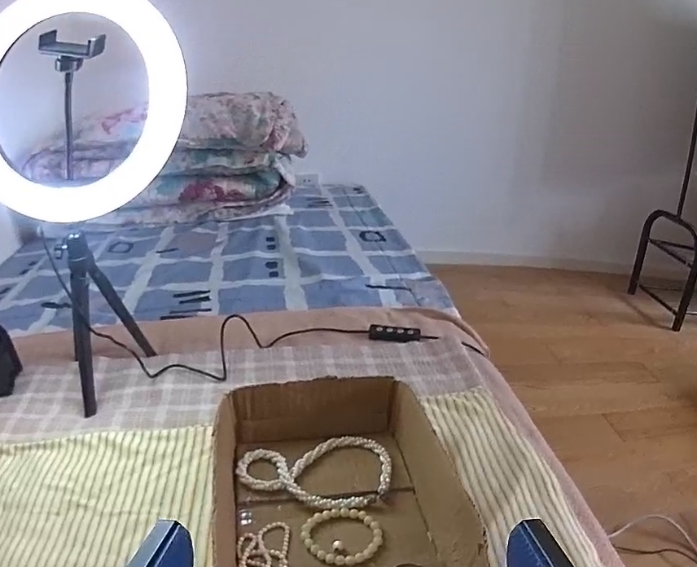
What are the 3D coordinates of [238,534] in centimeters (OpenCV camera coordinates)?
(-8.8, 19.2, 34.8)

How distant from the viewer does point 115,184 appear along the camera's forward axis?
0.47 meters

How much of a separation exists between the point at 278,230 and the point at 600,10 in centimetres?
154.3

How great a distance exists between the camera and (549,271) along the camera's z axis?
1945mm

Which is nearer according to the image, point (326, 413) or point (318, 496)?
point (318, 496)

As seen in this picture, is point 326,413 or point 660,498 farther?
point 660,498

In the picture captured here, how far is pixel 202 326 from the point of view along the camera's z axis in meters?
0.68

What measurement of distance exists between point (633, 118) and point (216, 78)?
5.210 ft

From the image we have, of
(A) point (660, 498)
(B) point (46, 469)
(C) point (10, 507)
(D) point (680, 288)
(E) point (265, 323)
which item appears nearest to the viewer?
(C) point (10, 507)

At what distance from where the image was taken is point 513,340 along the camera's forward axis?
138.6cm

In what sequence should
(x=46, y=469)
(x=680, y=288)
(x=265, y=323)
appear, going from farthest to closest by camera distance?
(x=680, y=288) → (x=265, y=323) → (x=46, y=469)

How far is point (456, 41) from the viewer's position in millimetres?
1606

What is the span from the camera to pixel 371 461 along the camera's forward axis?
0.43 metres

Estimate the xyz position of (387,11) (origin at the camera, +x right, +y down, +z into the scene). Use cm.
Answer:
(13.0, -94.8, 154.7)

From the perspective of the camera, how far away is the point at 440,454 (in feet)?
1.22

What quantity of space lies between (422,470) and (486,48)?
165.1cm

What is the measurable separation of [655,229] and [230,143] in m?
1.64

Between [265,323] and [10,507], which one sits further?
[265,323]

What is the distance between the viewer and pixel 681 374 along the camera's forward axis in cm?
125.4

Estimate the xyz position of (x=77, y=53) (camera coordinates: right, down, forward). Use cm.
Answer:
(-25.0, -23.4, 39.3)

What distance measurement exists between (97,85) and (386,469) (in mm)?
1623

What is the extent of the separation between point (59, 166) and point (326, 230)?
2.314 ft

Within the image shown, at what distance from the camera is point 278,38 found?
154.6 centimetres
